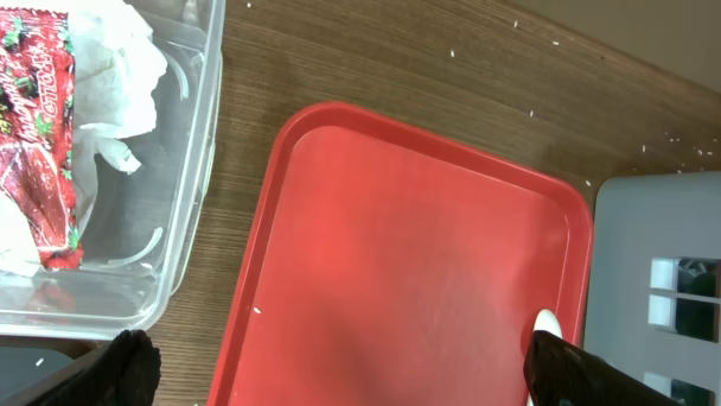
To center the gripper on the textured red tray @ <421, 241>, go left or right?
=> right
Please report the distance between the lens and the textured red tray @ <421, 241>. Roughly is fine.
=> 31 centimeters
